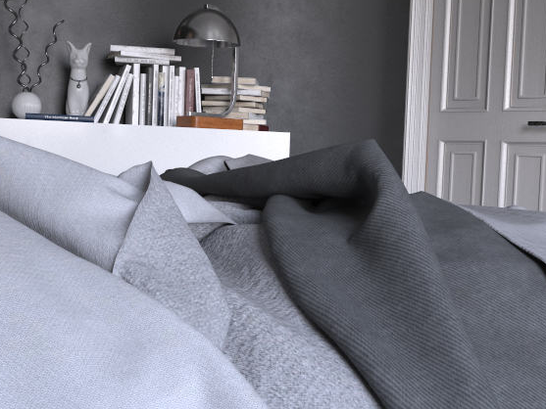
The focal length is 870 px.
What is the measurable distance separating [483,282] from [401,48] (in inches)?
167

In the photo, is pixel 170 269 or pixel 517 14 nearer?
pixel 170 269

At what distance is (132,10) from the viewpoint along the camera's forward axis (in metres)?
4.59

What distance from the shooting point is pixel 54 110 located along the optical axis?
14.8 feet

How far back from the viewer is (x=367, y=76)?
16.5 ft

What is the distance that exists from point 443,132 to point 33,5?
235 centimetres

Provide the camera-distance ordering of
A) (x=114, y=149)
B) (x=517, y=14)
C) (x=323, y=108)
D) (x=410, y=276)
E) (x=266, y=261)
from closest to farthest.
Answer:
(x=410, y=276), (x=266, y=261), (x=114, y=149), (x=517, y=14), (x=323, y=108)

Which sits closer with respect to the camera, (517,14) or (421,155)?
(517,14)

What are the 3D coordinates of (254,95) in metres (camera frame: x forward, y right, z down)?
(4.41, -0.09, -0.55)

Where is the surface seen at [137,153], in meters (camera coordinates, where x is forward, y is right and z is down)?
(3.99, -0.61, -0.23)

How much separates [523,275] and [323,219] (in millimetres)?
270

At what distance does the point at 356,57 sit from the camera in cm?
499

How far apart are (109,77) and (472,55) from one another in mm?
2041

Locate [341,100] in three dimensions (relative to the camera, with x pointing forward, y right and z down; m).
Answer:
(4.98, 0.40, -0.60)

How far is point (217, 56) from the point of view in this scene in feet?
15.6

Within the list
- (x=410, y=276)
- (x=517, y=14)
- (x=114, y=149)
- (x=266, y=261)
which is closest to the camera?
(x=410, y=276)

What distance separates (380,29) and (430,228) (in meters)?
4.06

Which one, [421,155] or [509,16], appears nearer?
[509,16]

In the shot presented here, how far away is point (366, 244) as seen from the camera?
39.8 inches

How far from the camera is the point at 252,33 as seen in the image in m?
4.79

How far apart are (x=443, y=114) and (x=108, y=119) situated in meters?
1.96

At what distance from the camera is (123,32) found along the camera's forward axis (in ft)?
15.0

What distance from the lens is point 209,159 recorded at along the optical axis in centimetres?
260
